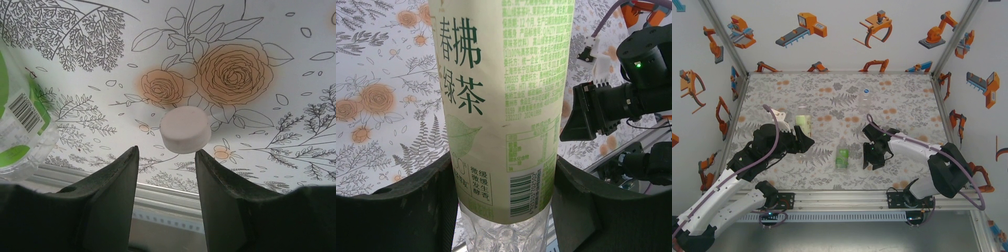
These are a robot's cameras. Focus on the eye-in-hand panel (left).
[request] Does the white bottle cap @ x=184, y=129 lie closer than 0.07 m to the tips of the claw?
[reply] yes
